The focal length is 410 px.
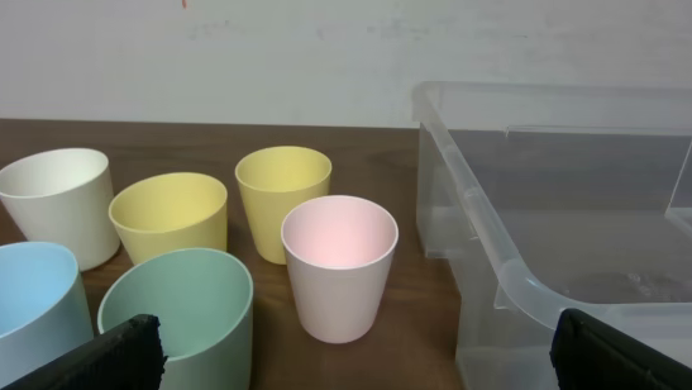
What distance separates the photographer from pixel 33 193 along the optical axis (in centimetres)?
34.0

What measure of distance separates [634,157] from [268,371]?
0.39m

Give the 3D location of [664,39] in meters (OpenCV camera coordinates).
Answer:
(0.418, -0.204, 0.527)

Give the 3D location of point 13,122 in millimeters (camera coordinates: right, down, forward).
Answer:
(-478, -105, 586)

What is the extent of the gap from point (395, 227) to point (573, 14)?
43.5 cm

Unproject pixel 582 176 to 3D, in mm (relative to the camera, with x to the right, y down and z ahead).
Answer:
(237, -19, 408)

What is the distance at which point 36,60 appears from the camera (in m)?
0.55

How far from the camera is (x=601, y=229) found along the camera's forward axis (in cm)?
39.8

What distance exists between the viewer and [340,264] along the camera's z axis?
0.32 meters

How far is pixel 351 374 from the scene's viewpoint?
270 millimetres

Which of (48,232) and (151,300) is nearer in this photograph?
(151,300)

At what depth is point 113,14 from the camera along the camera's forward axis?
0.52 meters

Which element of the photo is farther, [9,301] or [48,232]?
[48,232]

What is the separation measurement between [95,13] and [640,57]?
717 mm

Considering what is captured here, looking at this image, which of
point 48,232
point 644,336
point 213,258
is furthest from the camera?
point 48,232

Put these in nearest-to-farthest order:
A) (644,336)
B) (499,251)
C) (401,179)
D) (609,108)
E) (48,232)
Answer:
(644,336) → (499,251) → (48,232) → (609,108) → (401,179)

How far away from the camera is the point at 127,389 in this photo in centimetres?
8.3

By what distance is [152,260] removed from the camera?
0.24m

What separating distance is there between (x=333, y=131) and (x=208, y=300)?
0.38 meters

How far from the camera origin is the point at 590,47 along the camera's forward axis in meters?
0.53

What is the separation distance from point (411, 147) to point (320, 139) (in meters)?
0.12

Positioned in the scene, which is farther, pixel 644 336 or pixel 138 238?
pixel 138 238

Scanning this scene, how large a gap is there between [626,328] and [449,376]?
147 mm
